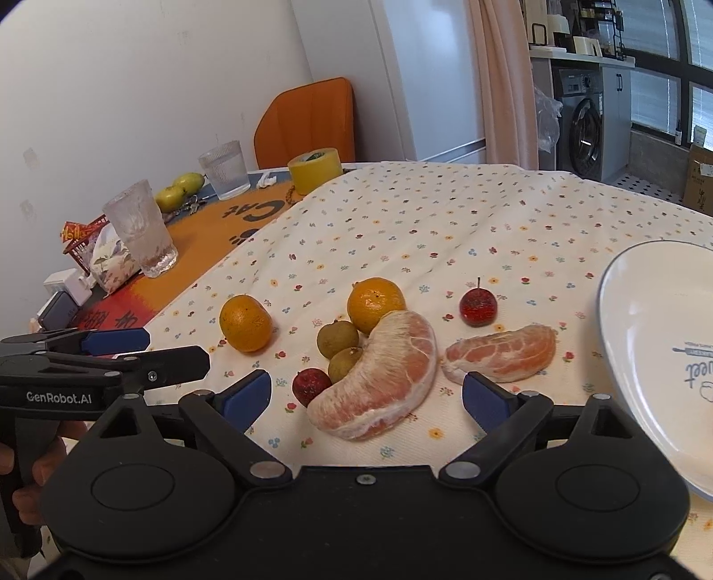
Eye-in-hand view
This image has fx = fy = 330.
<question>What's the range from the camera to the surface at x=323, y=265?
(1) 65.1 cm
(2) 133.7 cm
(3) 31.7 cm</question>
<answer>3</answer>
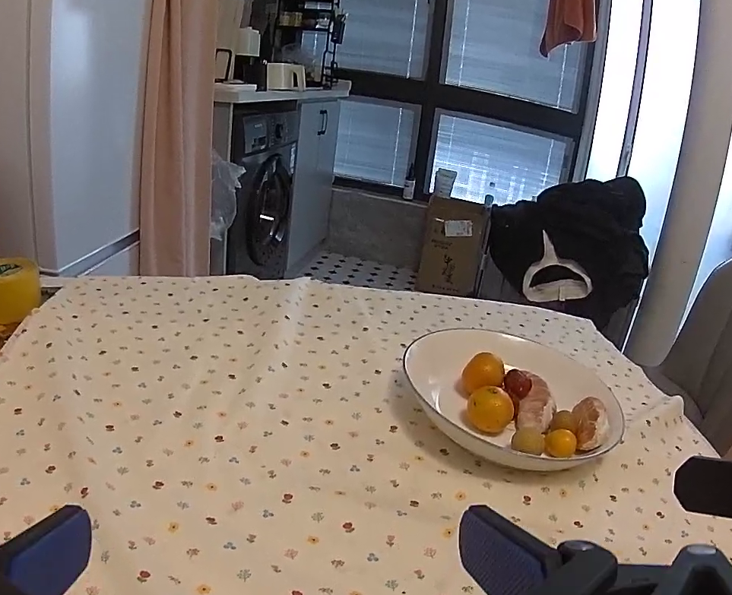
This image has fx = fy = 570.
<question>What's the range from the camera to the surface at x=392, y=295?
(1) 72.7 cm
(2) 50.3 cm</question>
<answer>1</answer>
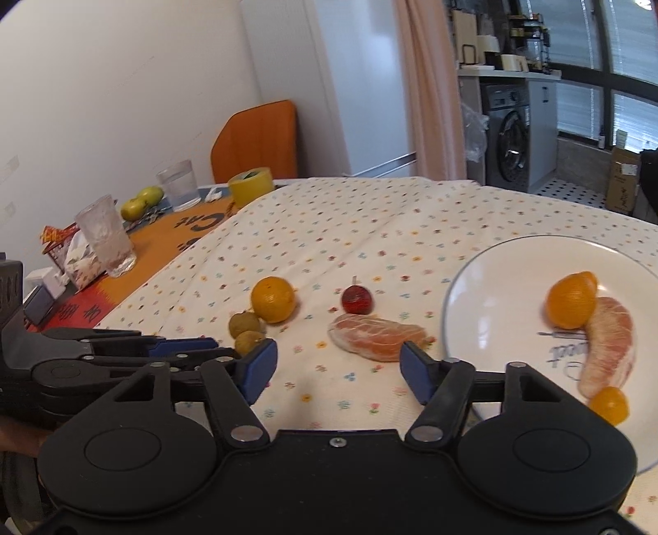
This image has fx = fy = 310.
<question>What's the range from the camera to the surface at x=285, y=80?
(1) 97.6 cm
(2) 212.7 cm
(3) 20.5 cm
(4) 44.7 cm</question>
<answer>1</answer>
